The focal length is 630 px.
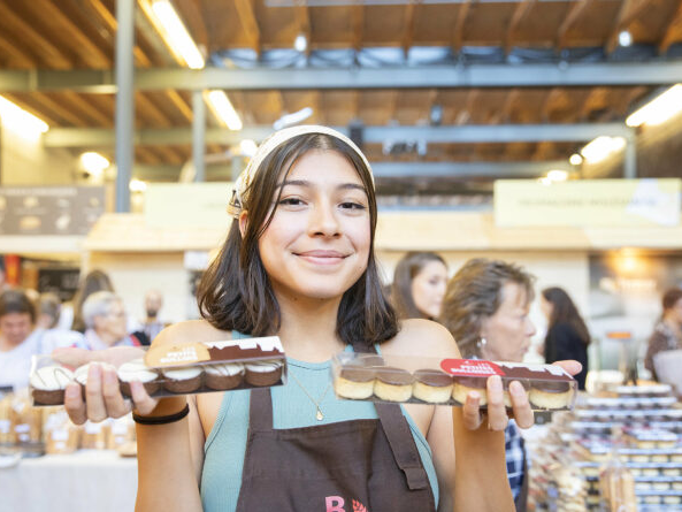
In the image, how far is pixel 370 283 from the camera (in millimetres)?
1313

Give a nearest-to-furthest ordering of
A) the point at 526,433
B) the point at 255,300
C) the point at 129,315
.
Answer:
the point at 255,300 → the point at 526,433 → the point at 129,315

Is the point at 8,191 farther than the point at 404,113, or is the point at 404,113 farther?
the point at 404,113

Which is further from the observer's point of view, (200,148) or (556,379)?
(200,148)

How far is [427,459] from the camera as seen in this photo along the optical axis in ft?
3.66

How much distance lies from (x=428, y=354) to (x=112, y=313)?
358cm

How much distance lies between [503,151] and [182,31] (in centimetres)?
1013

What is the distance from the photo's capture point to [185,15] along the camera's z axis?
27.6 feet

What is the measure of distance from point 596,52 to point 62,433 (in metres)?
9.22

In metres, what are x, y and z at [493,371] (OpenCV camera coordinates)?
(0.24, 0.18, 1.00)

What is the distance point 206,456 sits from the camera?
1.07 metres

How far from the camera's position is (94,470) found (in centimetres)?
309

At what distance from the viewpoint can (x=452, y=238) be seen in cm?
595

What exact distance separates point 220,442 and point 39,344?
3525 millimetres

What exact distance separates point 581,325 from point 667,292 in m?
2.31

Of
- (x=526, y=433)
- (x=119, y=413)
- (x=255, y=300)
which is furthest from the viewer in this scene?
(x=526, y=433)

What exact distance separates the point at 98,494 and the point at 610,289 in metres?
5.25

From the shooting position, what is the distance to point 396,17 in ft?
29.3

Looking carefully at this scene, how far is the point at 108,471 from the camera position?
10.1 ft

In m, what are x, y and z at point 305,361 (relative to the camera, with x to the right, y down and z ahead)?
(-0.07, 0.20, 1.18)

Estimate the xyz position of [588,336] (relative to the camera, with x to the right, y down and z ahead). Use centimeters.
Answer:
(162, 53, 417)

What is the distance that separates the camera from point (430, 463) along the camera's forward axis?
44.2 inches

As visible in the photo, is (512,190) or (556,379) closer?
(556,379)
